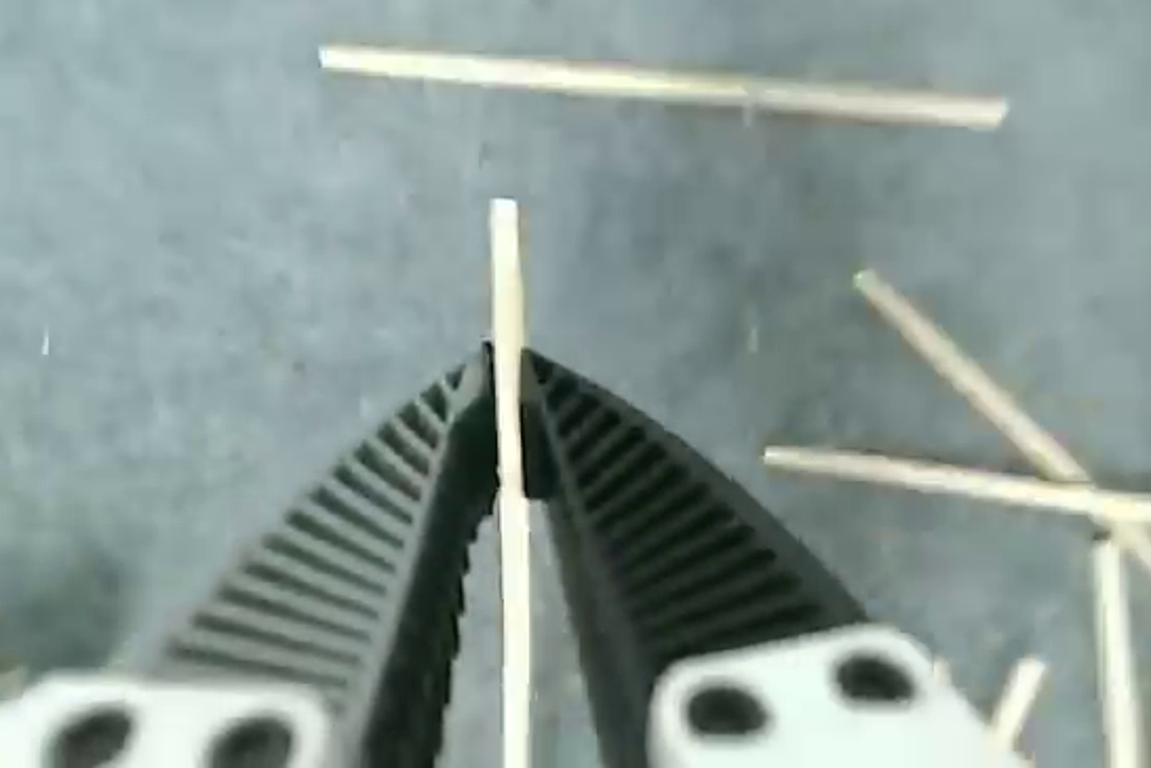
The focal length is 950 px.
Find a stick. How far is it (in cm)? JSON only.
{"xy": [509, 72], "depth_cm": 27.3}
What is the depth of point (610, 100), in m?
0.27
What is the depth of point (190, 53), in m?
0.28
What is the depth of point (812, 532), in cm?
24.0
